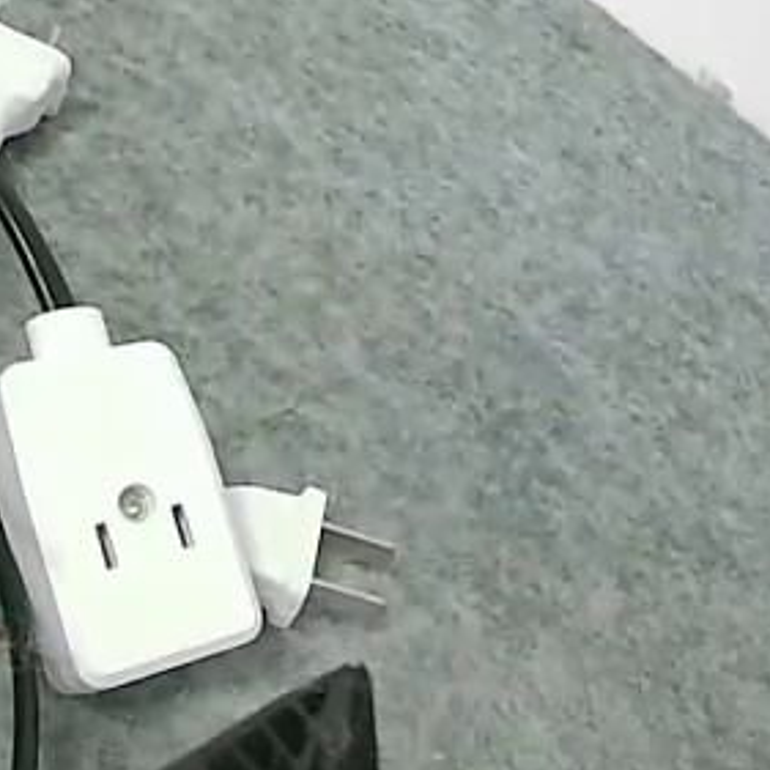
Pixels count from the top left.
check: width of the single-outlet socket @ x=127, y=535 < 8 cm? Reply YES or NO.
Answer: YES.
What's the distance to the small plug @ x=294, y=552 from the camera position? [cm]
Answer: 22.0 cm.
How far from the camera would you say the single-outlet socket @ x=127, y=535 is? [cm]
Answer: 19.9 cm.
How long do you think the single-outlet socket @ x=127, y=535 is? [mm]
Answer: 61 mm.
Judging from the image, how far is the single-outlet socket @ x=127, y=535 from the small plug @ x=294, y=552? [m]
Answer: 0.032 m.
